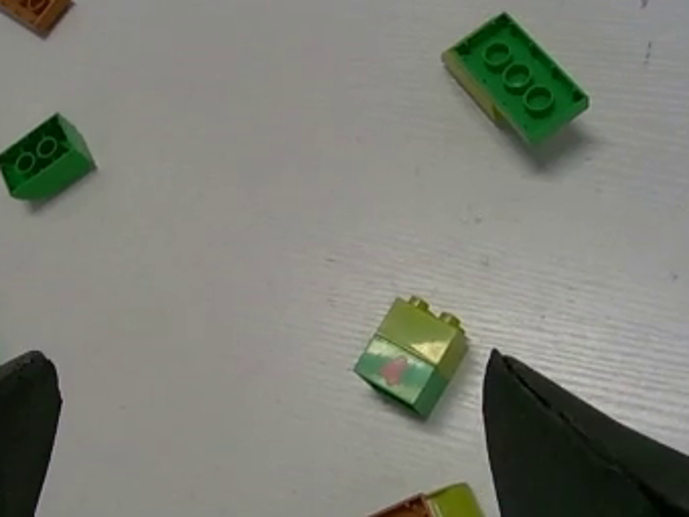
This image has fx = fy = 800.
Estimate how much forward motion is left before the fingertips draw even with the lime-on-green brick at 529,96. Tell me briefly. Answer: Close to 21.7 centimeters.
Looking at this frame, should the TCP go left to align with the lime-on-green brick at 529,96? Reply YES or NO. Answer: NO.
